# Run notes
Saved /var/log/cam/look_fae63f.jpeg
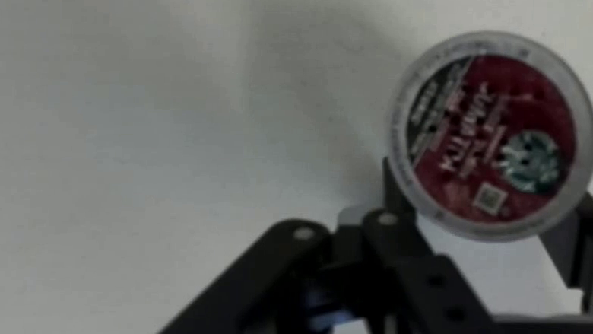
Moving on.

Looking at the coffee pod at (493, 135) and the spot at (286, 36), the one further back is the spot at (286, 36).
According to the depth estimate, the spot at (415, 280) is 9.7 cm from the camera.
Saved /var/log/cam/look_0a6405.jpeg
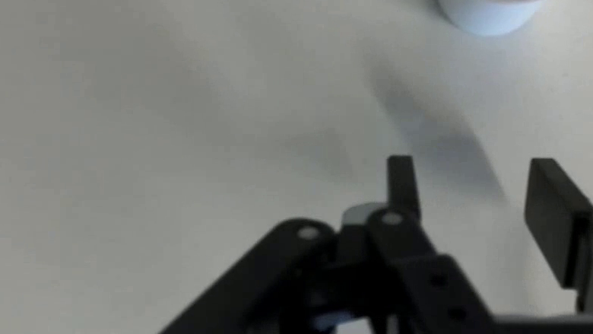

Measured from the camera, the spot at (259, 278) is 10.9 cm away.
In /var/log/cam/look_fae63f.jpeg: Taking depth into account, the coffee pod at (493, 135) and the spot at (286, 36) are 8.8 cm apart.
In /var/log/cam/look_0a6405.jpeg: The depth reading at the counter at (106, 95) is 21.3 cm.
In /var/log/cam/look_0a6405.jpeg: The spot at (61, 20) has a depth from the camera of 22.0 cm.
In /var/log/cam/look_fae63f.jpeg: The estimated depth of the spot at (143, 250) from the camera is 18.9 cm.
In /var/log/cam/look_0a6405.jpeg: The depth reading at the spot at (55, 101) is 21.7 cm.
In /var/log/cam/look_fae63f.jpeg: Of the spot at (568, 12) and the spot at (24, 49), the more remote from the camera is the spot at (24, 49).
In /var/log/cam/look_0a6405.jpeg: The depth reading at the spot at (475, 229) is 18.0 cm.
